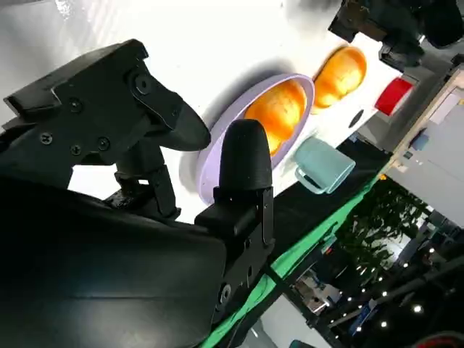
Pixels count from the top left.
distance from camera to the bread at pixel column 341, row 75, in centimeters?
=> Around 38 centimeters.
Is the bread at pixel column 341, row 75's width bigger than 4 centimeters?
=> Yes.
